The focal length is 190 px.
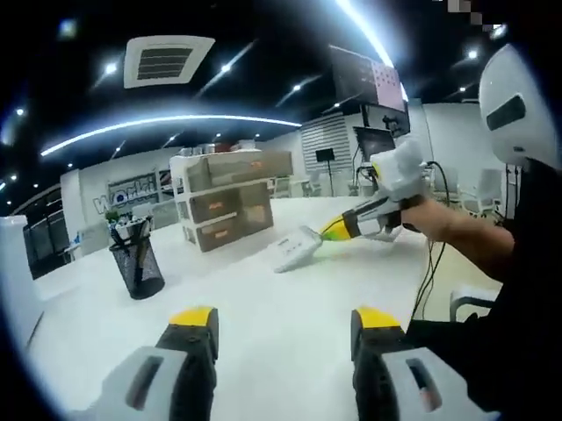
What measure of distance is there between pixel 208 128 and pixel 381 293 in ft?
17.58

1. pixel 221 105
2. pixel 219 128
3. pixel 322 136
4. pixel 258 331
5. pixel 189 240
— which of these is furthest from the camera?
pixel 322 136

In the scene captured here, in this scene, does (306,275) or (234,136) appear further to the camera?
(234,136)

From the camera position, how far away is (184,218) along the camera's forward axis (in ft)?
1.49

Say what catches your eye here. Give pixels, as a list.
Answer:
- mesh pen cup (136, 263)

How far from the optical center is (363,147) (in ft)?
2.85

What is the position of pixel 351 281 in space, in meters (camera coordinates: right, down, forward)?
(0.089, 0.078, 0.224)

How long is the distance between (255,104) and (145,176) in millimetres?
3435

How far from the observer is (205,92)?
2.55 meters

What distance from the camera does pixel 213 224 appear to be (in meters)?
0.41

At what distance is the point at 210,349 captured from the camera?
71 mm

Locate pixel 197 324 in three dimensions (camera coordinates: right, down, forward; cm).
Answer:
(-4.7, 5.4, 8.0)

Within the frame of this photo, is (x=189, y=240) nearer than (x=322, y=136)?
Yes

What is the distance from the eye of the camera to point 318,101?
12.610ft

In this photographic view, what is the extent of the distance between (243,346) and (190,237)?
1.304ft

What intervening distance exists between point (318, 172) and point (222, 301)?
18.092 ft

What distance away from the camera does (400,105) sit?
850 millimetres

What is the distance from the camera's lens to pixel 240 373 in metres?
0.11
